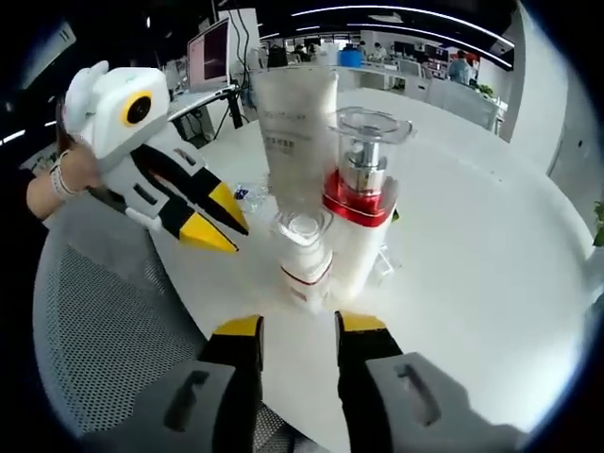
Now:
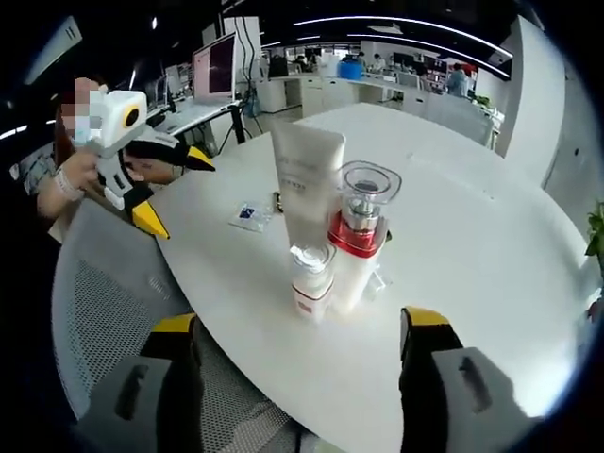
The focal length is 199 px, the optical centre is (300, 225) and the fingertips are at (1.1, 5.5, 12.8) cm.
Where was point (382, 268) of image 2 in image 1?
[389, 249]
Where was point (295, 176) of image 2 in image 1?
[281, 131]
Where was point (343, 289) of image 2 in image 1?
[345, 270]
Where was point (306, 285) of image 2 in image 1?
[297, 266]
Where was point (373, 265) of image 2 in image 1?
[379, 242]
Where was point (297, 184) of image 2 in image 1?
[284, 141]
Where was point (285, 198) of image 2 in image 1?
[271, 162]
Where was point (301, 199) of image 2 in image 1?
[289, 160]
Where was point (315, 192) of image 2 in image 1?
[306, 150]
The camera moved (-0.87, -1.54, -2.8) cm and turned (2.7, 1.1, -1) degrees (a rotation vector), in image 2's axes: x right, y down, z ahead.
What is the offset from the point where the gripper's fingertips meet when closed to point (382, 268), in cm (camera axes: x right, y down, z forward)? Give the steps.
Match in image 1: (389, 249)
Lens distortion: small
Corrected for the turn = (389, 249) rotated by (-2.7, -1.1, 1) degrees = (385, 260)
Shift in y = 260 - 268 = -8 px, too small to triangulate
Estimated depth ≈ 24.6 cm
Right of the camera ≈ 11.0 cm
Down from the camera ≈ 5.7 cm
Offset = (right, down, depth) - fingertips = (11.0, 5.7, 24.6) - (1.1, 5.5, 12.8) = (9.9, 0.2, 11.8) cm
Between the fingers? no
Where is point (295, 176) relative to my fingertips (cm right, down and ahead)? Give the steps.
Match in image 1: (281, 131)
Lens distortion: too large to triangulate
Estimated depth ≈ 13.7 cm
Right of the camera = (x - centre x) · depth / focal length = (295 - 300) · 13.7 / 199 = -0.3 cm
Down from the camera = (y - centre y) · depth / focal length = (176 - 225) · 13.7 / 199 = -3.4 cm
Offset = (right, down, depth) - fingertips = (-0.3, -3.4, 13.7) - (1.1, 5.5, 12.8) = (-1.4, -8.9, 0.9) cm
Between the fingers? no
